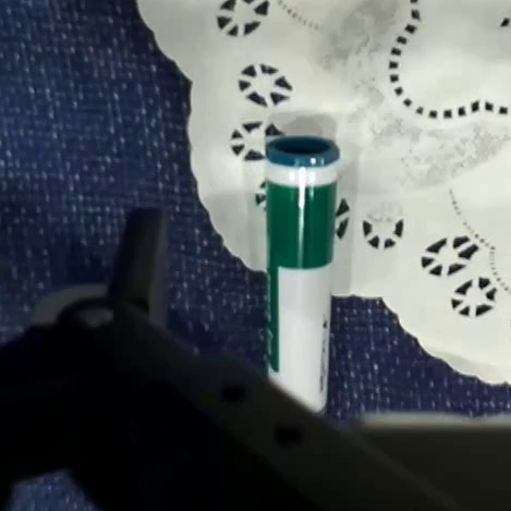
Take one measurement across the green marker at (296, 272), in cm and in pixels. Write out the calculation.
True size ~ 1.8 cm
Edge pixels: (266, 271), (331, 274)
Apparent size = sqrt((331 - 266)**2 + (274 - 271)**2) = 65 px
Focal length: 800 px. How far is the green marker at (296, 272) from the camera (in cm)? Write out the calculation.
Distance from the camera = focal length * true size / apparent size = 800 * 1.8 / 65 = 22.2 cm
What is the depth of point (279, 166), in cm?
20.7
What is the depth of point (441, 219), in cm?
22.4
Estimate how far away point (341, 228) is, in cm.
22.6
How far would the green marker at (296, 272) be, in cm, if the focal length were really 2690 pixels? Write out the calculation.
Distance from the camera = focal length * true size / apparent size = 2690 * 1.8 / 65 = 74.5 cm
